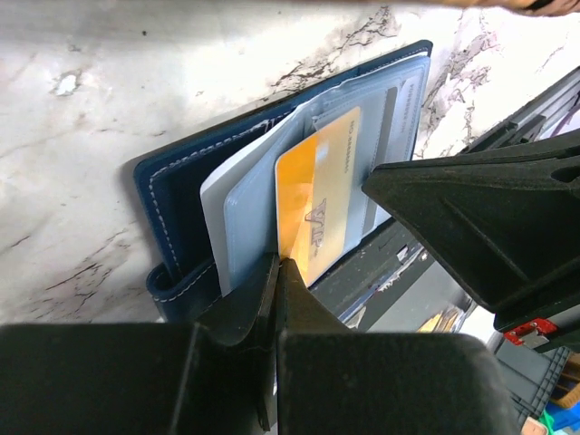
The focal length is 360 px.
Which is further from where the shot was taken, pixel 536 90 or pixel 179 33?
pixel 536 90

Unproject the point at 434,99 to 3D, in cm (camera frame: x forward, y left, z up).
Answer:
(21.4, -8.6, 7.4)

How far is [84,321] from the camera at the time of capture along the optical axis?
0.110 meters

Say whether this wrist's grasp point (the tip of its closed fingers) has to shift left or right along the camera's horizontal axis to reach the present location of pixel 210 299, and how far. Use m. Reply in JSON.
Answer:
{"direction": "left", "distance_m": 0.025}

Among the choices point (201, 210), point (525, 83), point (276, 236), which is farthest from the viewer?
point (525, 83)

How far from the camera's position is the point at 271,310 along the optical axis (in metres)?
0.095

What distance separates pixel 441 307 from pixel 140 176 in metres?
0.607

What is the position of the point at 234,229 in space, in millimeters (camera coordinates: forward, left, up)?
(113, 19, -2)

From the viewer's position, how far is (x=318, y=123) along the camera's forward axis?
12.8cm

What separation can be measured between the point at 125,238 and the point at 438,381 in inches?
3.91

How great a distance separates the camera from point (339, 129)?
5.50 inches

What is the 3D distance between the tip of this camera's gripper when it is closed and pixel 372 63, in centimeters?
9.5

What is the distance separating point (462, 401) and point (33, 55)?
93mm

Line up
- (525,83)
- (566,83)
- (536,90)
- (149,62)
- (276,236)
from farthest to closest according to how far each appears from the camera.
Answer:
(566,83)
(536,90)
(525,83)
(276,236)
(149,62)

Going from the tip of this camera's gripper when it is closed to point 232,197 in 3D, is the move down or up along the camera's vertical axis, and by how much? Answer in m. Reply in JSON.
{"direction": "up", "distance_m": 0.026}

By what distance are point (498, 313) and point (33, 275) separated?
0.170 m

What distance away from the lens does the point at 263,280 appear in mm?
112

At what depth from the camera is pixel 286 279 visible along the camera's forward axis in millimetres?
113

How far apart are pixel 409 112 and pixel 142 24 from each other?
0.134 metres

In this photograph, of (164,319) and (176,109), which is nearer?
(176,109)

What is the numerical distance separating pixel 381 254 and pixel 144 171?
21.8 centimetres

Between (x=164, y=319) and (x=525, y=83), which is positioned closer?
(x=164, y=319)

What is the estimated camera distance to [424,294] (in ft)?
1.469

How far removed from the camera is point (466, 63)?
0.733 ft

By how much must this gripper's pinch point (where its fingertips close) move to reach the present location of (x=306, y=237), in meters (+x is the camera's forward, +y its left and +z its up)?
(0.007, -0.013, 0.012)

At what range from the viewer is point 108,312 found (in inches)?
4.52

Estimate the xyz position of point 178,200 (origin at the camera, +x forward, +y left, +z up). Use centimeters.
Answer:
(10.8, 3.5, 0.6)
